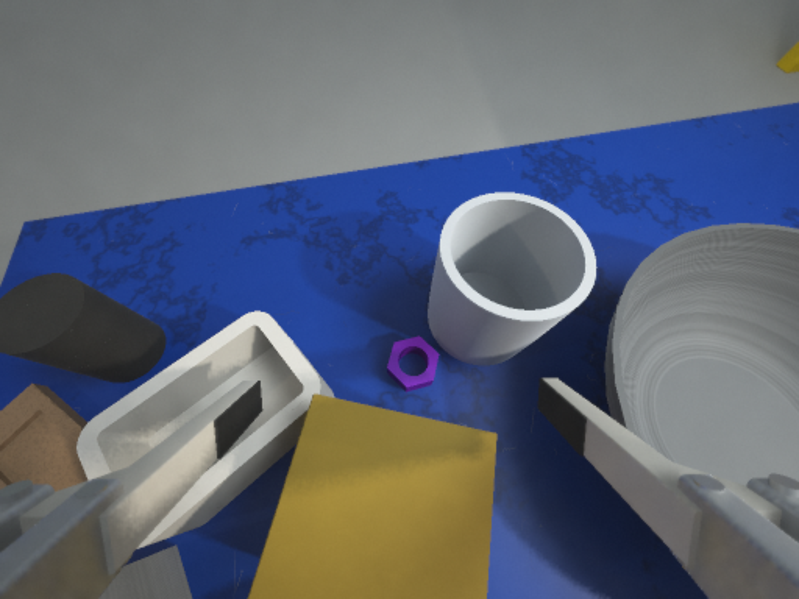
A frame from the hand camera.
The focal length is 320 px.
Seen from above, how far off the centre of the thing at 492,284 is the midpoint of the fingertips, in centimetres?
approximately 7.7 centimeters
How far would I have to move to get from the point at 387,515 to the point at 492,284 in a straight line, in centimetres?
approximately 14.1 centimeters
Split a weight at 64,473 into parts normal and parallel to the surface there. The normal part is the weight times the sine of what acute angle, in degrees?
approximately 90 degrees
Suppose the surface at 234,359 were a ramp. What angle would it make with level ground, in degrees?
approximately 90 degrees
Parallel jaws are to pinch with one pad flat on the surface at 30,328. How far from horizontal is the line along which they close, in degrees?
approximately 90 degrees
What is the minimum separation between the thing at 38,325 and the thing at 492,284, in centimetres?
approximately 15.6 centimeters
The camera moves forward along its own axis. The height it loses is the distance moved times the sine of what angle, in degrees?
approximately 63 degrees
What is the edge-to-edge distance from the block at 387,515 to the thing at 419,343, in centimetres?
approximately 1.8 centimeters
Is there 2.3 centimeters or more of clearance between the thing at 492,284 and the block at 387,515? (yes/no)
yes
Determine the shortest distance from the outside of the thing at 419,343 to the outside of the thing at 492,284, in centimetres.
approximately 0.8 centimeters
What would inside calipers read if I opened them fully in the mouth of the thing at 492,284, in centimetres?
approximately 5.7 centimeters
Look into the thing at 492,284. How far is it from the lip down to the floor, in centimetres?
approximately 6.3 centimeters
